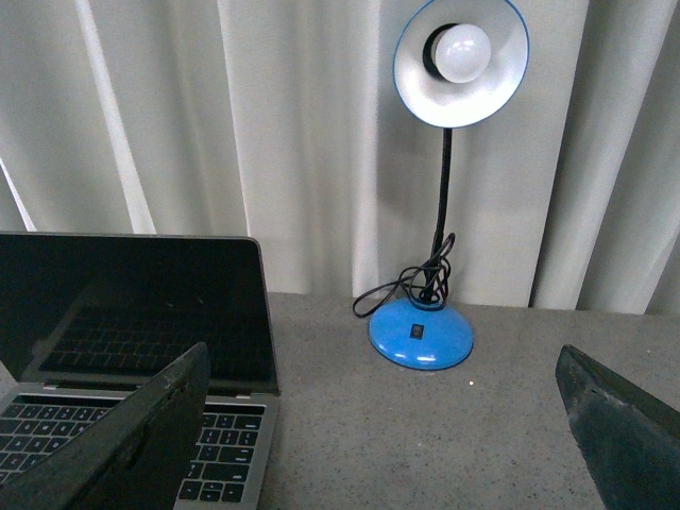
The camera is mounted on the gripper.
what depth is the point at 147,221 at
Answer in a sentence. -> The range from the camera to the point at 147,221 is 61.1 cm.
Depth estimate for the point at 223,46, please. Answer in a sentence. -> The z-distance from the camera to the point at 223,46 is 47.6 cm.
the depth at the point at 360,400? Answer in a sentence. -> Measured from the camera, the point at 360,400 is 47.5 cm away.
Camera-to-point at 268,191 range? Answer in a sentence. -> The image puts the point at 268,191 at a depth of 57.5 cm.
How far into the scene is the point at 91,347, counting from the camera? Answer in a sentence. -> The z-distance from the camera to the point at 91,347 is 44.9 cm.
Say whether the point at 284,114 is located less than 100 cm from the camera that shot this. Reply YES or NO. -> YES
